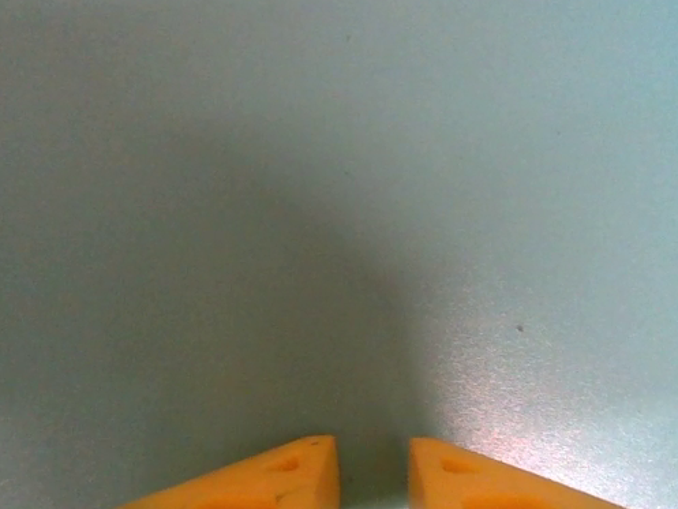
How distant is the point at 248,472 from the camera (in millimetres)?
76

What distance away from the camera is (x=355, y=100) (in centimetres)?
8.6

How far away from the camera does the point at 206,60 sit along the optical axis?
8.3cm

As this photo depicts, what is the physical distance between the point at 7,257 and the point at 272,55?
5.0cm

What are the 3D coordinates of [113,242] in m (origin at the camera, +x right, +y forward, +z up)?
(-0.034, 0.083, 0.002)

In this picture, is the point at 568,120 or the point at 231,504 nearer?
the point at 231,504

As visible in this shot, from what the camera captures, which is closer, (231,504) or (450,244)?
(231,504)

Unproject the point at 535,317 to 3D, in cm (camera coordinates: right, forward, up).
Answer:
(3.5, 9.5, -1.1)

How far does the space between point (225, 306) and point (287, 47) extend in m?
0.04

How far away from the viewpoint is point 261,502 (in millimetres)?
70

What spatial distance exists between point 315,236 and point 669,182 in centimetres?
6.5

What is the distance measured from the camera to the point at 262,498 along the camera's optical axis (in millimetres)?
70

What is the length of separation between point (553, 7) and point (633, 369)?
0.07 meters

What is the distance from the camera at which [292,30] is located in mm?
84

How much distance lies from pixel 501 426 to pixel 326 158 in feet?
0.18

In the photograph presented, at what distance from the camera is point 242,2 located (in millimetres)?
82

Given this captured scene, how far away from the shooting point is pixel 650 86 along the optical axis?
0.09 metres

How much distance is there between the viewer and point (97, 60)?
0.264 feet

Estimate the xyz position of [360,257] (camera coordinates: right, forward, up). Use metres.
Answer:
(0.004, 0.089, 0.000)
